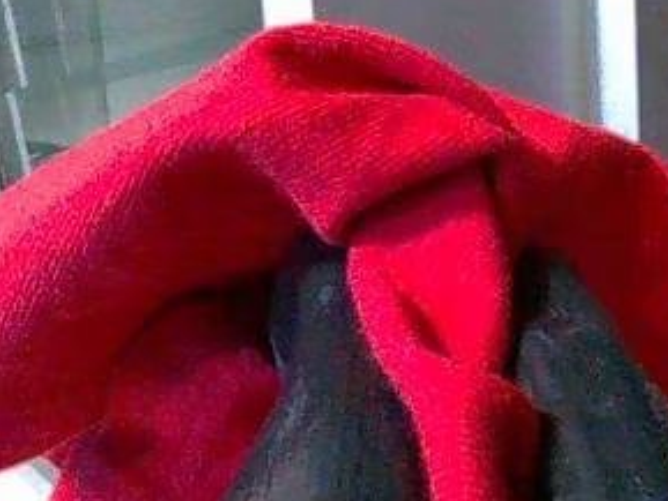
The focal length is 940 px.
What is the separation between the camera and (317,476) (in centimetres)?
6.1

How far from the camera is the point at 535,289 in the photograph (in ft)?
0.264

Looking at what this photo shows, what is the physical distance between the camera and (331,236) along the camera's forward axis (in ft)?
0.265

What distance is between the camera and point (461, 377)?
65mm

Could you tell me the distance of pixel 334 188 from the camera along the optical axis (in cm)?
7.8

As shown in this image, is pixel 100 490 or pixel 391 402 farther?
pixel 100 490

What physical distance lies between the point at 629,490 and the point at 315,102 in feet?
0.128

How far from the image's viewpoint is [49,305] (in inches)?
3.30

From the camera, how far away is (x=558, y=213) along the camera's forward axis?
9.1cm

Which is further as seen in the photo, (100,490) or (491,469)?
(100,490)

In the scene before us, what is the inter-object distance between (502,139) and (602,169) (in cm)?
1.9

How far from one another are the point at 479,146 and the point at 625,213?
28 millimetres

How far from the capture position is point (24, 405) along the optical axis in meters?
0.089

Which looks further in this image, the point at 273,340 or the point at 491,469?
the point at 273,340

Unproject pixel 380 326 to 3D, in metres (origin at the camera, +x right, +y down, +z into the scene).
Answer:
(0.004, 0.006, 0.072)

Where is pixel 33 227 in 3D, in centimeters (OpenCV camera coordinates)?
(-2.6, -0.2, 8.3)

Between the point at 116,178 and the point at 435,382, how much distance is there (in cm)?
3.4

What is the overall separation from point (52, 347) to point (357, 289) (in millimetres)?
30

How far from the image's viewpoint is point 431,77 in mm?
86

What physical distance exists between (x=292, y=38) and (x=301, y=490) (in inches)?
1.60

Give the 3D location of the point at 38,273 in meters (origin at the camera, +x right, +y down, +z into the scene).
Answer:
(-0.026, 0.002, 0.083)
